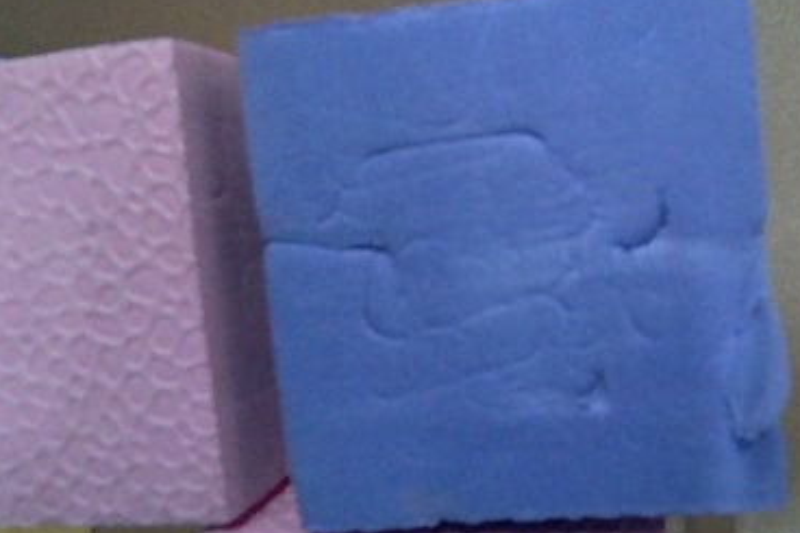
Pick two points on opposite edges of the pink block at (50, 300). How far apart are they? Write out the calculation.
Real size ≈ 5.8 cm
Opposite edges: (47, 54), (53, 520)
Size in the image = √((53 - 47)² + (520 - 54)²) = 466 px
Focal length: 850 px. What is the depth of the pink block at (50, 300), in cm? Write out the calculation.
Depth = focal length · real size / size in the image = 850 · 5.8 / 466 = 10.6 cm
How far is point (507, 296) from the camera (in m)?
0.097
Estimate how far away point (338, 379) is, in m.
0.101
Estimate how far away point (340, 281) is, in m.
0.100
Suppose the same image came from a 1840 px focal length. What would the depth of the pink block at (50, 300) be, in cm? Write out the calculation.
Depth = focal length · real size / size in the image = 1840 · 5.8 / 466 = 22.9 cm
